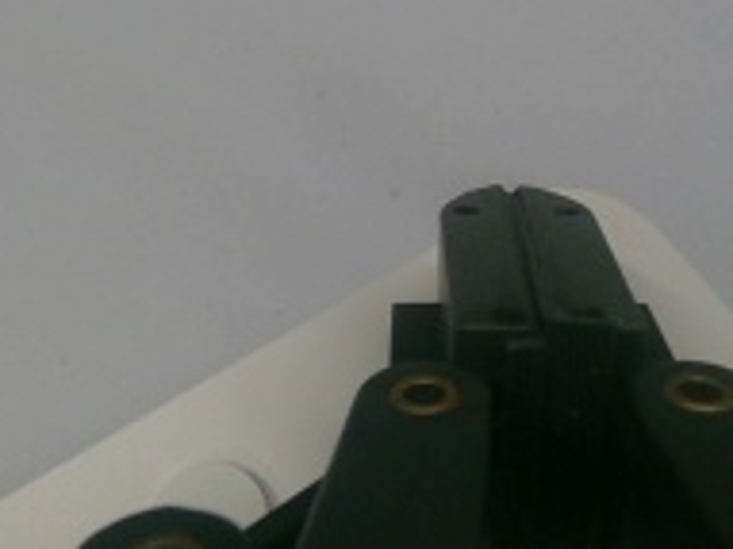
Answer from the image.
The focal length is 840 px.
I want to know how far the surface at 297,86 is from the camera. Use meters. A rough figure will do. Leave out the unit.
0.17

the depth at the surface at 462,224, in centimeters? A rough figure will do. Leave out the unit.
9

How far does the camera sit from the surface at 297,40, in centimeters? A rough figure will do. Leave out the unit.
18

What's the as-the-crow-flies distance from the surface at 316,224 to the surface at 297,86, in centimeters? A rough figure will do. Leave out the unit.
3

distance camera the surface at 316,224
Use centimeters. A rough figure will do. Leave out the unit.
16

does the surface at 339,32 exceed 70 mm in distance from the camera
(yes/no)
Yes

